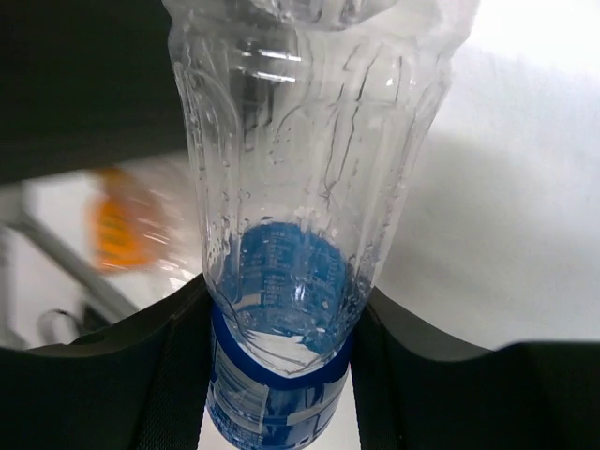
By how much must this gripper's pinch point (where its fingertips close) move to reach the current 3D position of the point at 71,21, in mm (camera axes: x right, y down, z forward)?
(-99, -113, 18)

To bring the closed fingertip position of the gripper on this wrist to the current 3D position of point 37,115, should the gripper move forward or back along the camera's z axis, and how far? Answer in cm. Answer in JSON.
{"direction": "forward", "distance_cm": 4.2}

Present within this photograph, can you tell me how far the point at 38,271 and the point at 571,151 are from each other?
0.696 metres

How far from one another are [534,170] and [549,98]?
44 millimetres

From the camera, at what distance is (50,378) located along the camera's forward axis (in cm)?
3.5

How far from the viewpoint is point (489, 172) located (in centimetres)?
25.0

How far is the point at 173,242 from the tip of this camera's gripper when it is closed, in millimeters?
301

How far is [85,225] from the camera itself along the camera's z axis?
497mm

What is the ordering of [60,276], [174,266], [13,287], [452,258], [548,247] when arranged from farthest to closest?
[13,287]
[60,276]
[174,266]
[452,258]
[548,247]

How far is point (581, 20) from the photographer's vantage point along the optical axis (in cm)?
20.9

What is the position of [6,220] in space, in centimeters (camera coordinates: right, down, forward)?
(-50.0, -1.7, 61.6)

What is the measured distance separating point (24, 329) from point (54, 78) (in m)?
0.666

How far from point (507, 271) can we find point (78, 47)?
0.295 m

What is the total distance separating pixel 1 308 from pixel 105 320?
0.320 meters

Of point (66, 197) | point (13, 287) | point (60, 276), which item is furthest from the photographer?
point (13, 287)

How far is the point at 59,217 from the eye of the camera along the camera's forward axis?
20.72 inches

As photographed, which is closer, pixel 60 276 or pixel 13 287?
pixel 60 276

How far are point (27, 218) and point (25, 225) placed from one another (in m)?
0.016

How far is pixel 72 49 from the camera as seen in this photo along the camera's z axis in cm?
17.6

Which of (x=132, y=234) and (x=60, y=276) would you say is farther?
(x=60, y=276)

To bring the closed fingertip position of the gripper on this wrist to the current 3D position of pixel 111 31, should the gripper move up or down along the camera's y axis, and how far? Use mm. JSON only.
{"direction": "up", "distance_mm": 119}

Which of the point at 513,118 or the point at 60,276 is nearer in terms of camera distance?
the point at 513,118

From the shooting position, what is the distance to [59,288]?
0.564m

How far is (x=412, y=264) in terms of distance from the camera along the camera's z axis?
0.292 meters

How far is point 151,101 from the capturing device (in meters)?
0.249

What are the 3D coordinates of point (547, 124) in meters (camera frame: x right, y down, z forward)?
(0.155, -0.067, 0.228)

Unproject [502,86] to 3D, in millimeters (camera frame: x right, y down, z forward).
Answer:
(131, -93, 234)
